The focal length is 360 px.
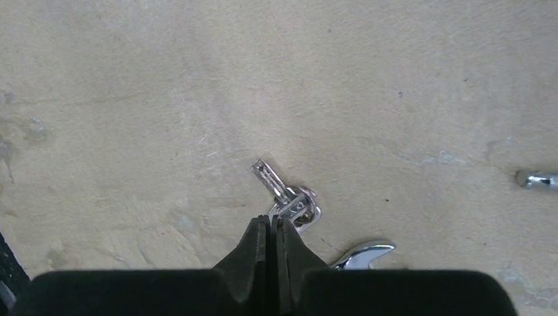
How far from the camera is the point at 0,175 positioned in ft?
0.624

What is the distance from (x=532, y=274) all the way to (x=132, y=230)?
20.5cm

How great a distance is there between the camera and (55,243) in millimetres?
199

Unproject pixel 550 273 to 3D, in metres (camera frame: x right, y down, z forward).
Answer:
(0.134, 0.056, 0.177)

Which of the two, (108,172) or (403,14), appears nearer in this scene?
(403,14)

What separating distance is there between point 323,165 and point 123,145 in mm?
99

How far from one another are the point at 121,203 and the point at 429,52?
16.6cm

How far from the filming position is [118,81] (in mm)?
169

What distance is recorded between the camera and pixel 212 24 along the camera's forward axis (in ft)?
0.519

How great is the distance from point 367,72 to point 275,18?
0.153ft

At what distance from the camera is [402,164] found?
0.552 ft

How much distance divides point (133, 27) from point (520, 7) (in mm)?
166

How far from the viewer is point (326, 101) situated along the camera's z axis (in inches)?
6.42

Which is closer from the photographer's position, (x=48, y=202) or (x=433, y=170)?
(x=433, y=170)

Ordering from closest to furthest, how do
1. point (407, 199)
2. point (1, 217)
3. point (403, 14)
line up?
point (403, 14)
point (407, 199)
point (1, 217)

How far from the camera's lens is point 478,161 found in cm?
16.5

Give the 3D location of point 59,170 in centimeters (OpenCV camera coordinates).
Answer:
(-11.4, 0.7, 18.6)

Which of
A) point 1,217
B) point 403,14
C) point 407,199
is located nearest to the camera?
point 403,14

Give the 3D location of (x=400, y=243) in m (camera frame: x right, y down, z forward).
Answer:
(0.060, 0.042, 0.180)

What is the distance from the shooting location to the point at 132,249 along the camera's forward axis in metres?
0.195

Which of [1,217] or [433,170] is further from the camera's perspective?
[1,217]

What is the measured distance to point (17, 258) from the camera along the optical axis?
204mm

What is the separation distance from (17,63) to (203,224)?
0.120m
